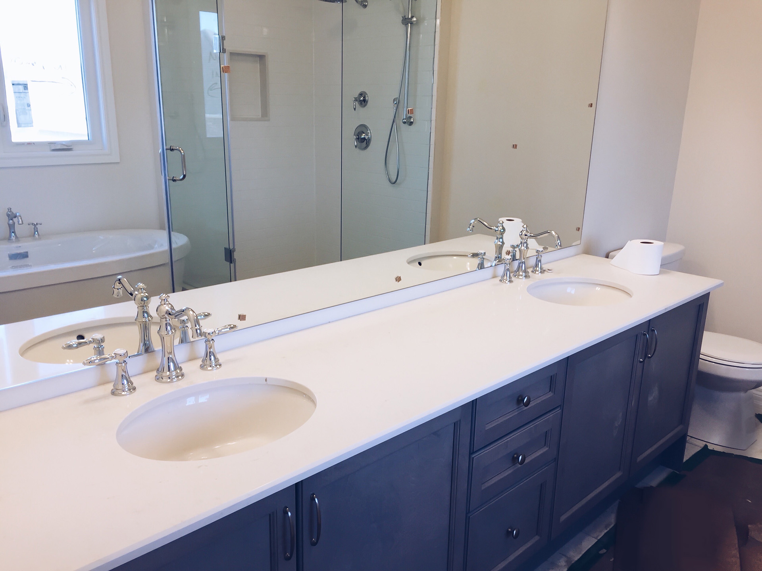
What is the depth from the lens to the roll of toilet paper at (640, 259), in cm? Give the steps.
Edges: (610, 261), (660, 261)
Real size across the line of sight: about 21.6 cm
Size in the image = 660 - 610 = 50 px
Focal length: about 600 px
Distance = focal length * real size / size in the image = 600 * 21.6 / 50 = 259.2 cm
